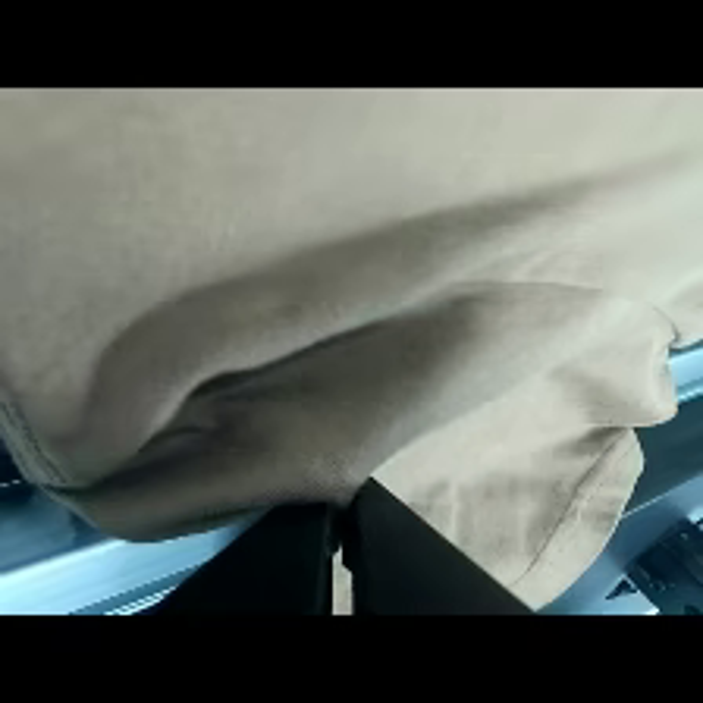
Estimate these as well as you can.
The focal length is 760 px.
Give me the depth of the surface at (679, 544). Report lengths in millimeters. Roughly is fine. Spell it out. Three hundred sixty millimetres.
Give me the depth of the surface at (651, 591). Report lengths in millimeters. Roughly is fine. Spell it out. Three hundred sixty-seven millimetres.
